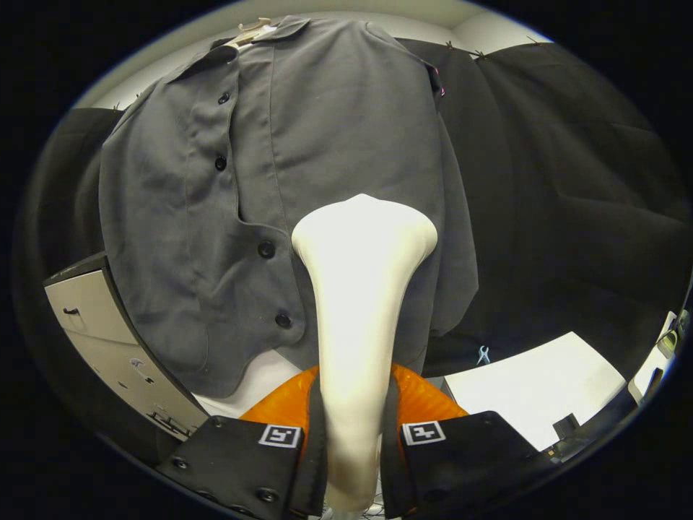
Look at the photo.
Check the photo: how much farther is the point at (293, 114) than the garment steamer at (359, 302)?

0.068 meters

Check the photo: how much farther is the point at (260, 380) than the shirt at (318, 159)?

0.032 meters

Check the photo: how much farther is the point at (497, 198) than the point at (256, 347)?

0.590 meters

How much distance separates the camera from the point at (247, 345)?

0.218 meters

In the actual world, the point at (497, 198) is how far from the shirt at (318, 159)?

0.913 meters

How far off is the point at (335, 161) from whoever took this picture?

0.193 meters

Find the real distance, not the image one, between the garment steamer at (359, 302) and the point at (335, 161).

0.147 meters

